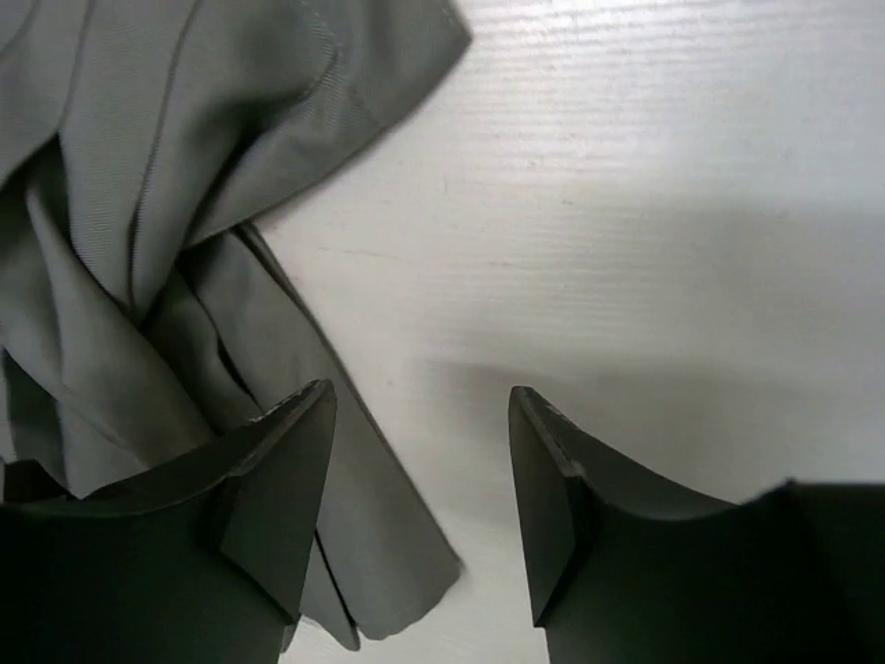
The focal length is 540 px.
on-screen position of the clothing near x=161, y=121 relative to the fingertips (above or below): above
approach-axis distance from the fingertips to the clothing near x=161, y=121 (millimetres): 95
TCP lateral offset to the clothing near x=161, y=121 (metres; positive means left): 0.09
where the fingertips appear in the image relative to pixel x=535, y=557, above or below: above
